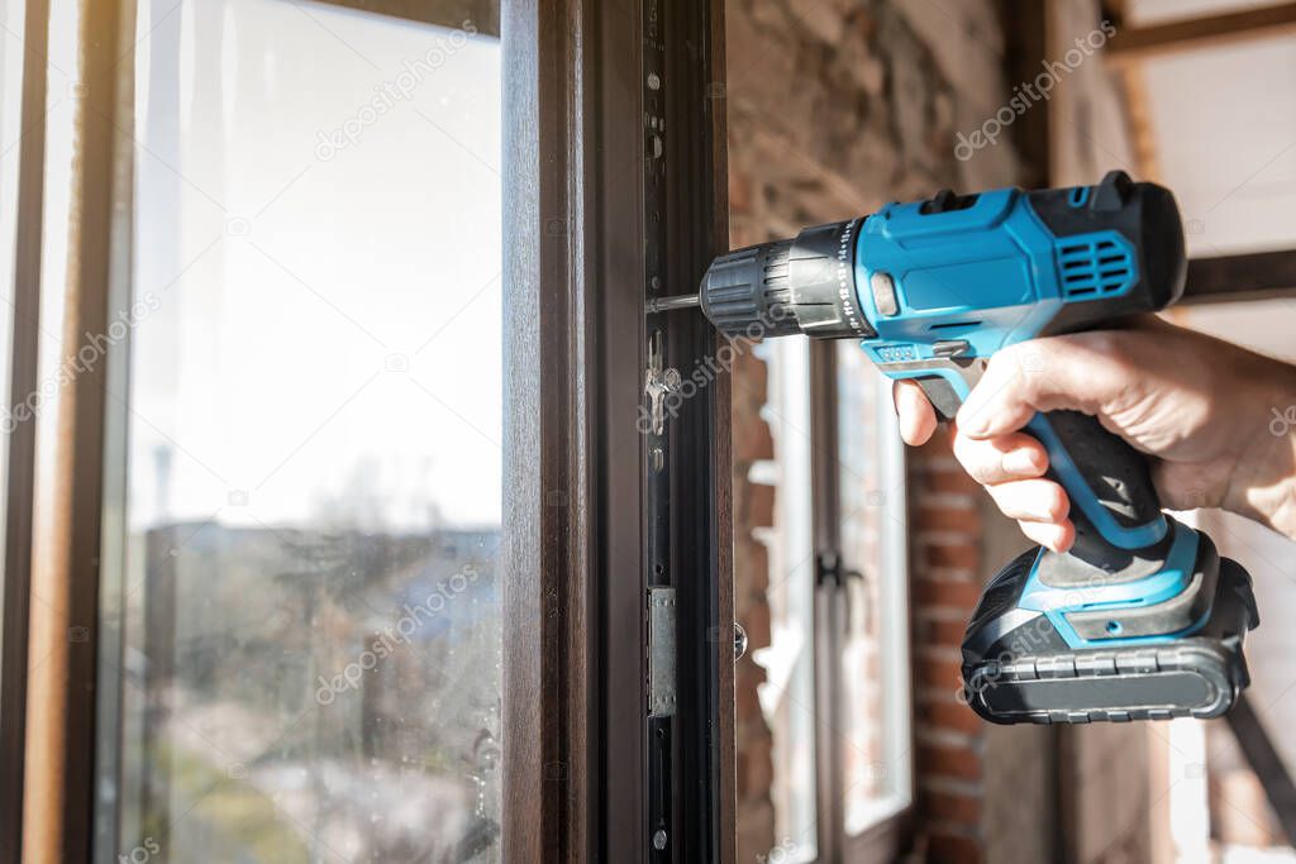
From one end to the other, the cordless drill is roughly 219 millimeters.
Going by longest dimension, the larger of the metal hinge plate at (661, 652) and the drill battery pack is the drill battery pack.
Measured point to point, the drill battery pack at (1111, 641) and the metal hinge plate at (661, 652) are 180 millimeters apart.
